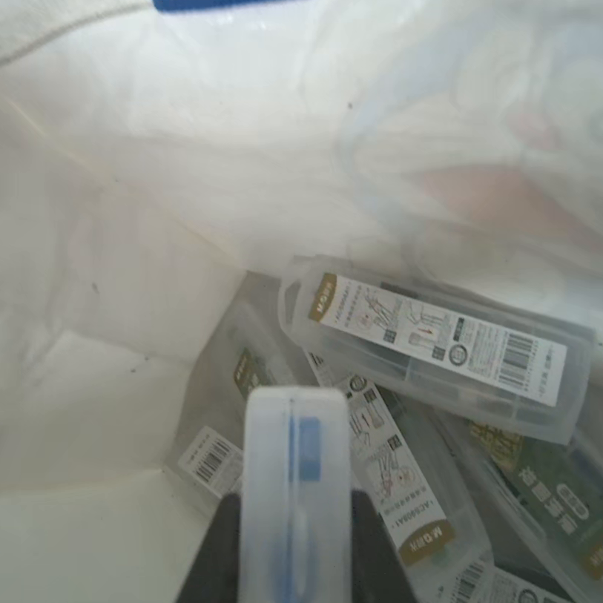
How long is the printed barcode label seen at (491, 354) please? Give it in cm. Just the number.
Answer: 10.9
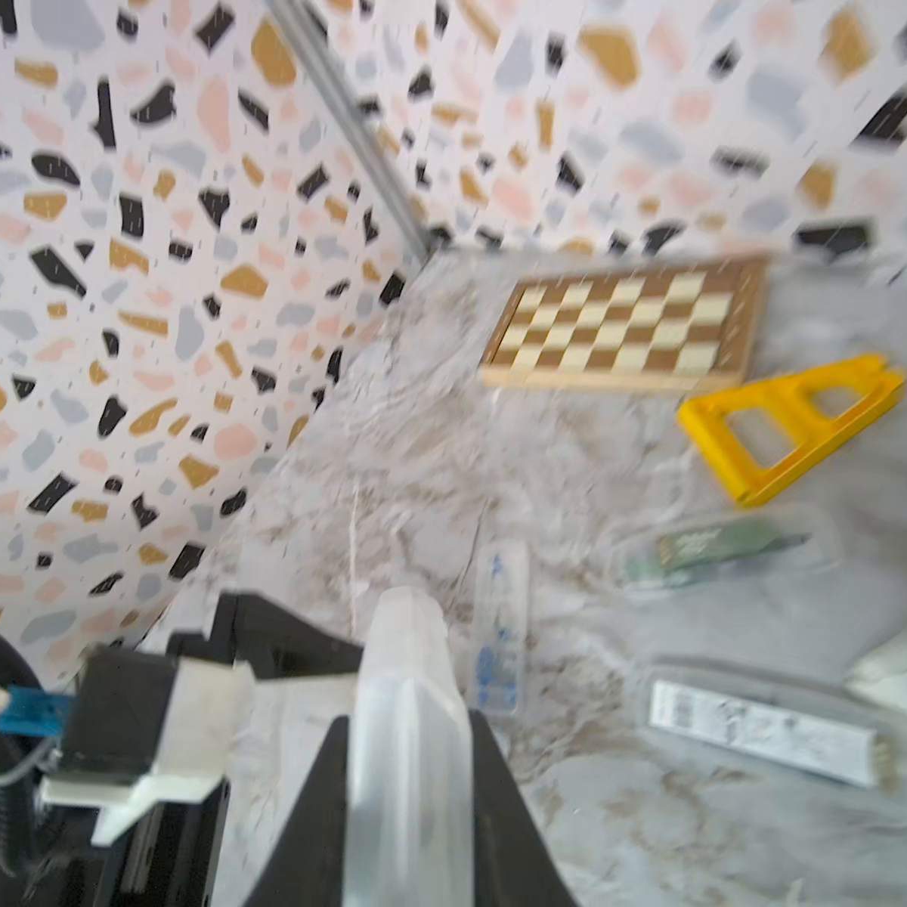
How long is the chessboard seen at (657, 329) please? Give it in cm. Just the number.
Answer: 23.7
